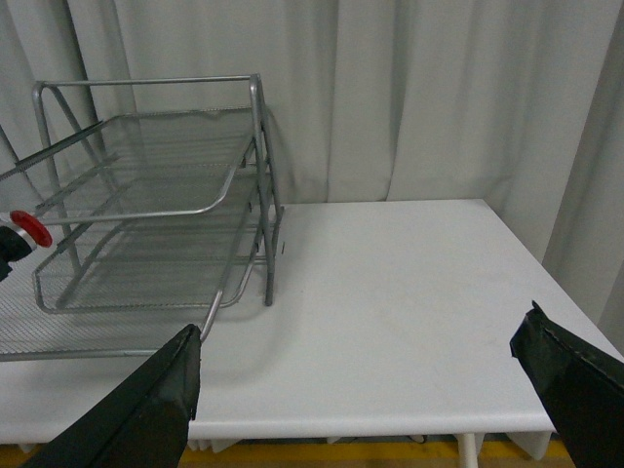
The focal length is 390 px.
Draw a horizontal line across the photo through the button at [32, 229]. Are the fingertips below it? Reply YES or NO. YES
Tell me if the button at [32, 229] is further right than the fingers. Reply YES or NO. NO
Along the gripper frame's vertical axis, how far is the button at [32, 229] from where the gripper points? down 8.9 centimetres
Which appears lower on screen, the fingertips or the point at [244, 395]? the point at [244, 395]
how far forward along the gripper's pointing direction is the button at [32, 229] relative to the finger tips 21.4 centimetres
